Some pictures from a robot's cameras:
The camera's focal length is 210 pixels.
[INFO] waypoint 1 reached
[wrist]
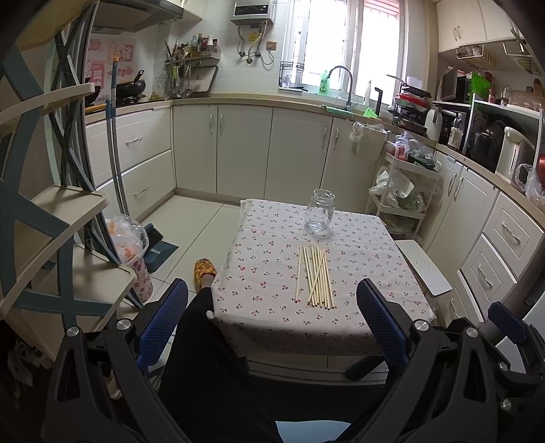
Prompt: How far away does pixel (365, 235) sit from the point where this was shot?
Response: 66.6 cm

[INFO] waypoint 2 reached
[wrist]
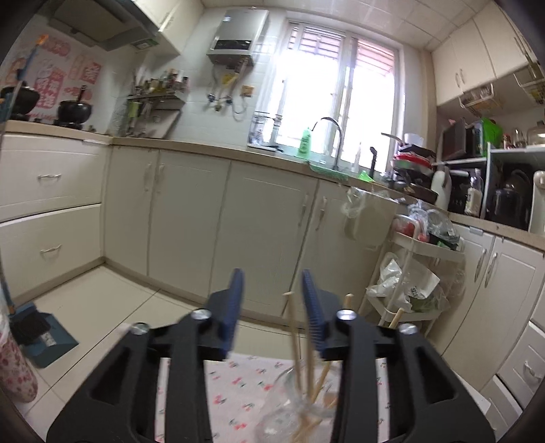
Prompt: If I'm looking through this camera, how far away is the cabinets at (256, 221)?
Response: 89.5 cm

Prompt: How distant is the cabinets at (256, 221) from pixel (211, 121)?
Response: 94.7 cm

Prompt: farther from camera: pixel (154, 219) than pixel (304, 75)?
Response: No

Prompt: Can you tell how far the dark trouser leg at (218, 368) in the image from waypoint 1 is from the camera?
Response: 30.8 cm

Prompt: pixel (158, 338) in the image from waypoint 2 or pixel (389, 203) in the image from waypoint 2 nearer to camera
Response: Pixel (158, 338) in the image from waypoint 2

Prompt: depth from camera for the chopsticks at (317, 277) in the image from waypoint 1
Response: 47.8 cm

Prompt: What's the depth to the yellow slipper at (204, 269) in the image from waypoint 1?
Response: 95.2 cm

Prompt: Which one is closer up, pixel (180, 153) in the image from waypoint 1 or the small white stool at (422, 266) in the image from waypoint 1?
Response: The small white stool at (422, 266) in the image from waypoint 1

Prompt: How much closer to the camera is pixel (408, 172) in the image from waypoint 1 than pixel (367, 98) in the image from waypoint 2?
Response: 38.1 cm

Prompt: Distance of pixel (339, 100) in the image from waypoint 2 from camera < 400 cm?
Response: Yes

